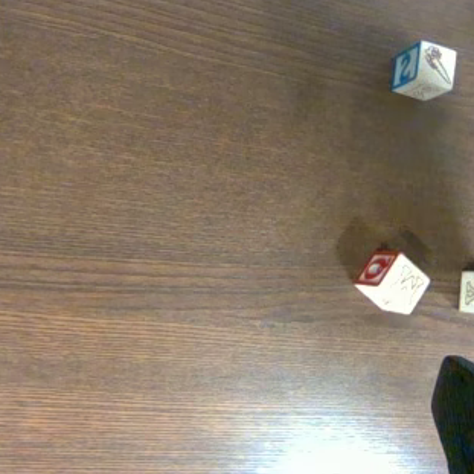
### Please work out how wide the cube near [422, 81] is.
40 mm.

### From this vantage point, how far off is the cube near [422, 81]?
348 mm.

